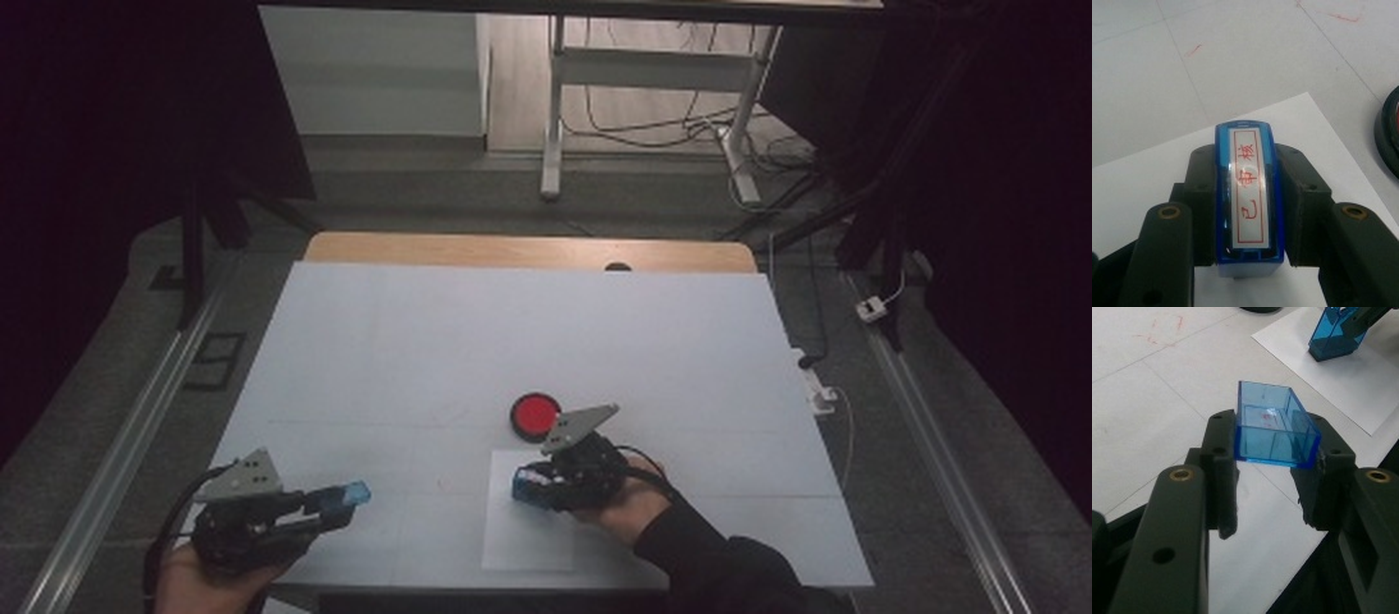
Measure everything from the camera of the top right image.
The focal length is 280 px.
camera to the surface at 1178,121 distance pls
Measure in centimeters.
16 cm.
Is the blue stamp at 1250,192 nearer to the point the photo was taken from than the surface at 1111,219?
Yes.
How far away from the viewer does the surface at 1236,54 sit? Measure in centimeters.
18 cm.
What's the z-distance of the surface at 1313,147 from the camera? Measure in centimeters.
15 cm.
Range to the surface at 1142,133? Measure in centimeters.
16 cm.
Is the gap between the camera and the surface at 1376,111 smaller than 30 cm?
Yes.
